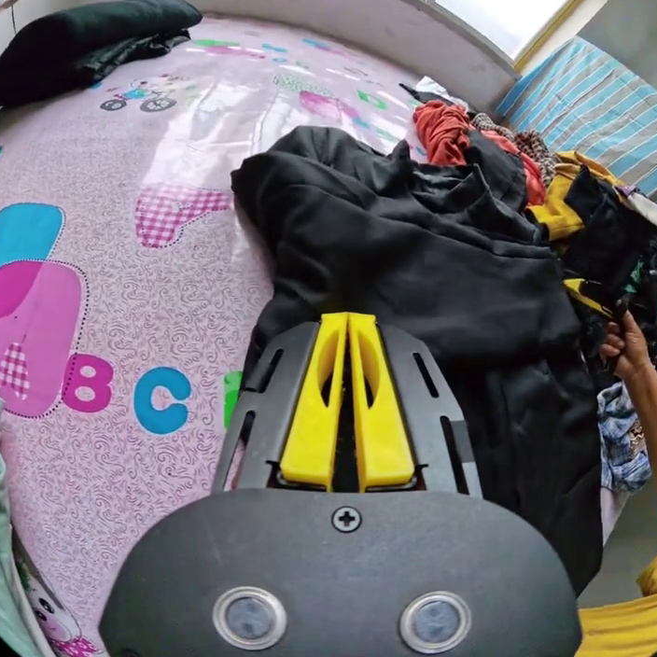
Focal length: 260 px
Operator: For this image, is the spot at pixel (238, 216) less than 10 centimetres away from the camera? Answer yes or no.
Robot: No
